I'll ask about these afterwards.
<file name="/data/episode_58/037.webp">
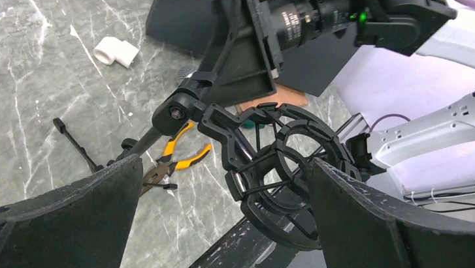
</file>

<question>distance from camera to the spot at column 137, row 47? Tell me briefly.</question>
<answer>Close to 51.1 cm.</answer>
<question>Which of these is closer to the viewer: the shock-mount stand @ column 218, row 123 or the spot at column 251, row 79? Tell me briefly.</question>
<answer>It looks like the shock-mount stand @ column 218, row 123 is nearer.</answer>
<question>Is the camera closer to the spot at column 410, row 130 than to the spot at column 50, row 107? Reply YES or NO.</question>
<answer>NO</answer>
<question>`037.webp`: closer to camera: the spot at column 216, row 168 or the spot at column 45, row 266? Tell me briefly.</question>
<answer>Should be the spot at column 45, row 266.</answer>
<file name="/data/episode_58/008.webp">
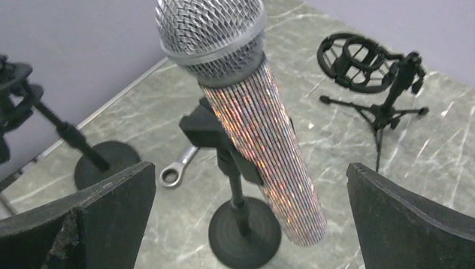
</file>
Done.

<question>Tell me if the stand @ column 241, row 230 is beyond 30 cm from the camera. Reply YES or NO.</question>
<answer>YES</answer>
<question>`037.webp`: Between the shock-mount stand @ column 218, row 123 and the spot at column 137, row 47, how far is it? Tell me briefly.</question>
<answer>40.3 cm</answer>
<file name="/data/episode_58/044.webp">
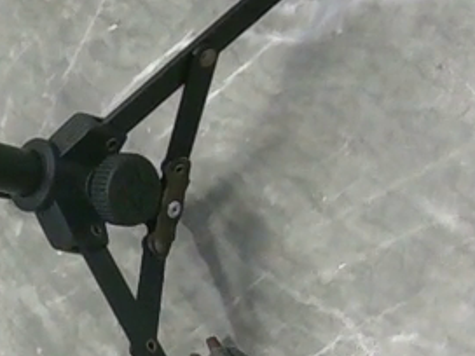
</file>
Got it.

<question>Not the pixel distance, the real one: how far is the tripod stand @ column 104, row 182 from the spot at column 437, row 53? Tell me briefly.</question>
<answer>Roughly 10.2 cm.</answer>
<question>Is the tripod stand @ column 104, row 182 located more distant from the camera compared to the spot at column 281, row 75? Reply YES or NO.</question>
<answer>NO</answer>
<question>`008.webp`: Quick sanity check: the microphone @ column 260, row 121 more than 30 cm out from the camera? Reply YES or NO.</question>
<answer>NO</answer>
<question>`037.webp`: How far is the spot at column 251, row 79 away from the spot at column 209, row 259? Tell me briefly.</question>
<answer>Roughly 31.9 cm in a straight line.</answer>
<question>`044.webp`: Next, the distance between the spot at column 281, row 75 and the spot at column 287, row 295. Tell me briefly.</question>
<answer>It comes to 7.4 cm.</answer>
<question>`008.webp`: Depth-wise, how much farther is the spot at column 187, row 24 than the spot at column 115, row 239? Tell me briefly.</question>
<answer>Roughly 2.7 cm farther from the camera.</answer>
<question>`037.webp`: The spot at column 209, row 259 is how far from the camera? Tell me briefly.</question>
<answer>45.4 cm, roughly.</answer>
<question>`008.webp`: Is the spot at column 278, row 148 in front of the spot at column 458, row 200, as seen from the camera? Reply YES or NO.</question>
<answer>YES</answer>
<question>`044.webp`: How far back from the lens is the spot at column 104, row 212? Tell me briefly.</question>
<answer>22.2 cm, roughly.</answer>
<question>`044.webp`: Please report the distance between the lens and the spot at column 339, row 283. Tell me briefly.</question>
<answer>23.9 cm, roughly.</answer>
